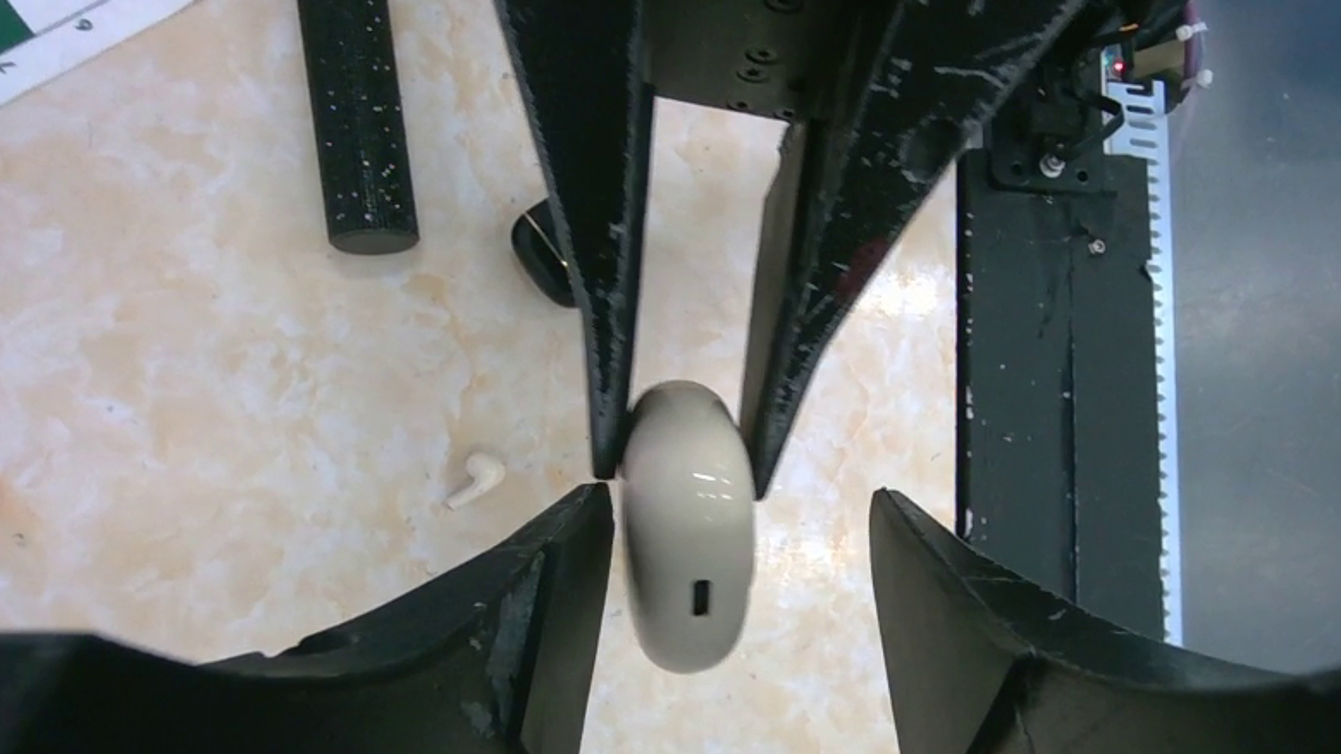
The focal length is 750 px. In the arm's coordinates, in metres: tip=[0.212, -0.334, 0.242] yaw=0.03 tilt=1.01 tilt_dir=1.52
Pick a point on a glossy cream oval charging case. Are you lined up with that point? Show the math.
Glossy cream oval charging case: pixel (684, 460)
Where the gripper would land, going straight down: (735, 509)
Offset right in the picture ≈ -0.012 m
Offset up in the picture ≈ 0.008 m
Picture right, in the arm's axes = (cos(yaw), sin(yaw)) = (cos(0.03), sin(0.03)) = (1.000, 0.030)
Picture up, in the arm's axes = (-sin(yaw), cos(yaw)) = (-0.030, 1.000)
Move = offset right × picture right + offset up × picture up = -0.012 × (1.000, 0.030) + 0.008 × (-0.030, 1.000) = (-0.012, 0.008) m
New position = tip + move = (0.212, -0.334) + (-0.012, 0.008) = (0.200, -0.326) m
Distance to move = √((-0.012)² + 0.008²) = 0.014 m
Lined up (within 0.02 m)? 0.014 < 0.02, so yes
